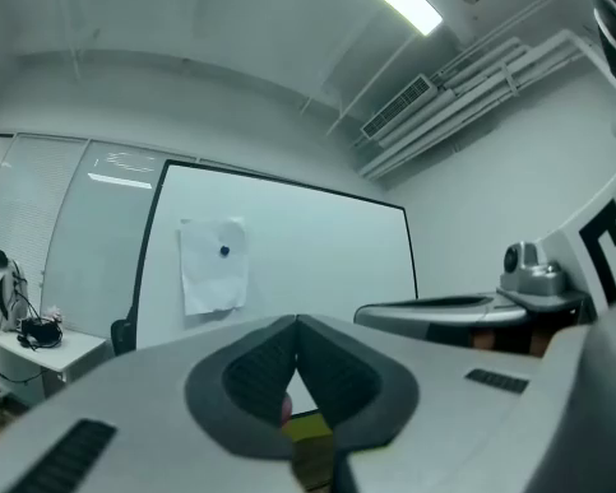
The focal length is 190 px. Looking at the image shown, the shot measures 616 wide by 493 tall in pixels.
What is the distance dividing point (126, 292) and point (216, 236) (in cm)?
113.6

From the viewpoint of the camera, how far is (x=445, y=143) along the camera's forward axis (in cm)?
190.6

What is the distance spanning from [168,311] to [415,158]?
9.659 feet

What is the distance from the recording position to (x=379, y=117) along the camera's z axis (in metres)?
1.741

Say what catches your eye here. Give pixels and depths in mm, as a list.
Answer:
- paper (212, 266): 553 mm

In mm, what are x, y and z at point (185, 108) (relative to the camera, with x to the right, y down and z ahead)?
(-1225, -1365, 1416)

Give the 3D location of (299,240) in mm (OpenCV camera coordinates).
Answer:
(-33, -23, 708)

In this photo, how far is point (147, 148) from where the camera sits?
120.9 centimetres

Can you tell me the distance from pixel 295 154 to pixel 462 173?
194.9cm

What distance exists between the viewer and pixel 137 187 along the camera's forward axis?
1.160m

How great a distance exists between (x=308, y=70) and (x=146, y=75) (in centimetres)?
182.4

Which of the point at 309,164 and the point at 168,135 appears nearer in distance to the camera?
the point at 168,135

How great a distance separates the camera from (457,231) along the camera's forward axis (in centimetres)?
192.0

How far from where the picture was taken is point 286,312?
62.6 centimetres

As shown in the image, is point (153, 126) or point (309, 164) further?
point (309, 164)

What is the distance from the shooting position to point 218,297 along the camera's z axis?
54.3cm

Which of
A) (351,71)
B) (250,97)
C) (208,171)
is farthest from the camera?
(250,97)

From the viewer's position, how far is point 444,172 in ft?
6.484
